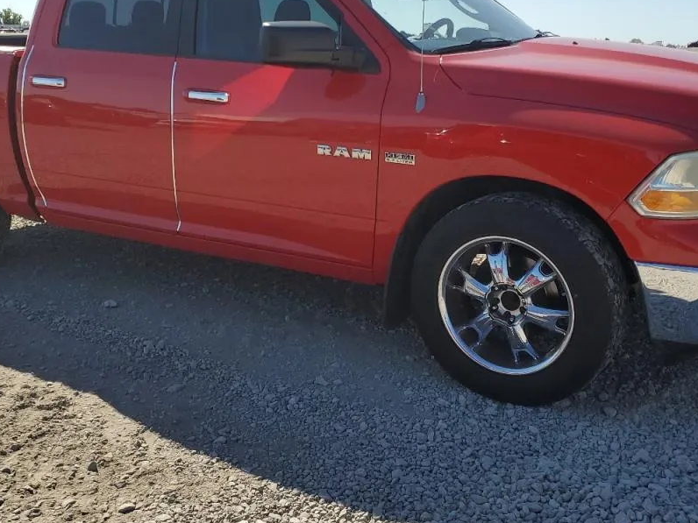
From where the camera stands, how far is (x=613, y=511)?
2.90m

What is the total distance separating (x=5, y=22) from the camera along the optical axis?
75.8m

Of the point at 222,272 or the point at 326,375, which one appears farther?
the point at 222,272

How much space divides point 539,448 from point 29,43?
353 cm

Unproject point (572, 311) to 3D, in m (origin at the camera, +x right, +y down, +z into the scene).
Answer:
(0.88, 0.20, 3.35)

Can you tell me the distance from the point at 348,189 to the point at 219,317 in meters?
1.22

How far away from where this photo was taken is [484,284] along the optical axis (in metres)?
3.58

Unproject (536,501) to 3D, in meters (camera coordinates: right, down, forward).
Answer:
(0.64, 0.82, 2.96)

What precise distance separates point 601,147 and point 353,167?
3.56 feet

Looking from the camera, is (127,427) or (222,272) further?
(222,272)

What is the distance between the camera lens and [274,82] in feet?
12.7

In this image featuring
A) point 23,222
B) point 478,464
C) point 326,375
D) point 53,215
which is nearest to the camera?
point 478,464

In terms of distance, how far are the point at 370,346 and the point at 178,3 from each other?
2.01 meters

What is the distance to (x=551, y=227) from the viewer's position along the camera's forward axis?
329cm

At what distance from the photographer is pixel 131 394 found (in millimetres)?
3736

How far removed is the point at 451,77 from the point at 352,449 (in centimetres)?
157

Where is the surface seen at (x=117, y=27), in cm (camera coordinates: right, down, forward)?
(-126, -127, 445)

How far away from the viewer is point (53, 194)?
4781 millimetres

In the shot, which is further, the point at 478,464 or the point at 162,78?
the point at 162,78

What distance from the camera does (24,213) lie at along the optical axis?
5002 mm

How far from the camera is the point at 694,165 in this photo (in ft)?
10.1

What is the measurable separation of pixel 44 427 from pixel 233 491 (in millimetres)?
948

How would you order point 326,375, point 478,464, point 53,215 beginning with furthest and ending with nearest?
point 53,215, point 326,375, point 478,464
